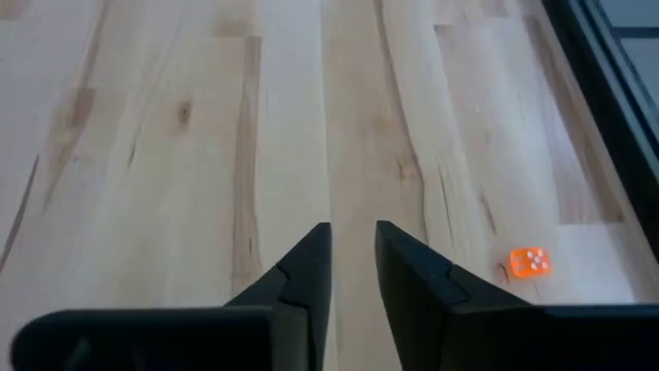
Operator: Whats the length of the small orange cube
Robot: Roughly 23 mm.
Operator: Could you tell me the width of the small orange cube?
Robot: My estimate is 15 mm.
